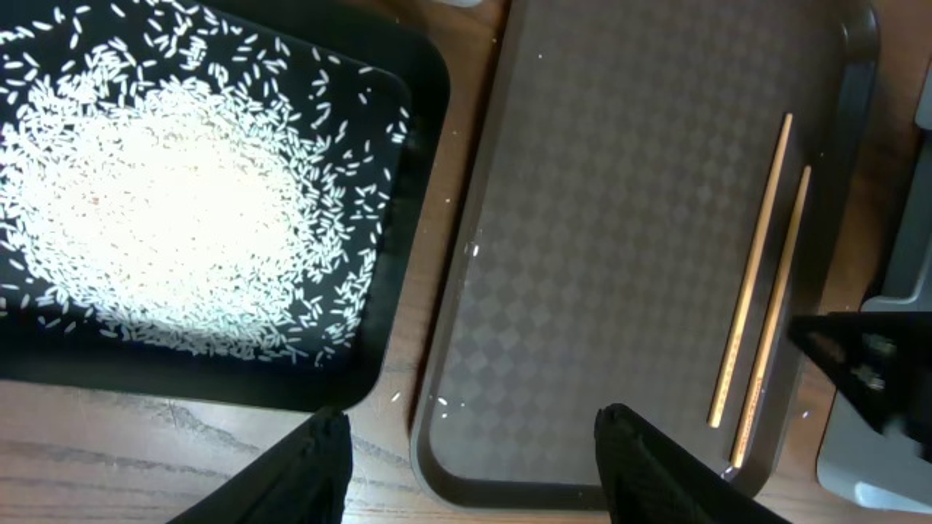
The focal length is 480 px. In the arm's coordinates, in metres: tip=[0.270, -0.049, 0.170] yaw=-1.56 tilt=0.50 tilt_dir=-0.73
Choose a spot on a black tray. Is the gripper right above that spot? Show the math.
Black tray: pixel (635, 79)
Going straight down, the gripper lands at: (355, 296)
Offset right in the picture ≈ 0.177 m
Offset up in the picture ≈ 0.133 m
Picture right, in the arm's axes = (cos(yaw), sin(yaw)) = (cos(-1.56), sin(-1.56)) = (0.011, -1.000)
Picture up, in the arm's axes = (-sin(yaw), cos(yaw)) = (1.000, 0.011)
Move = offset right * picture right + offset up * picture up = 0.177 * (0.011, -1.000) + 0.133 * (1.000, 0.011) = (0.135, -0.176) m
Target = tip + move = (0.270, -0.049) + (0.135, -0.176) = (0.405, -0.225) m
Distance to move = sqrt(0.135^2 + (-0.176)^2) = 0.222 m
Lined up (within 0.02 m)? 0.222 >= 0.02, so no
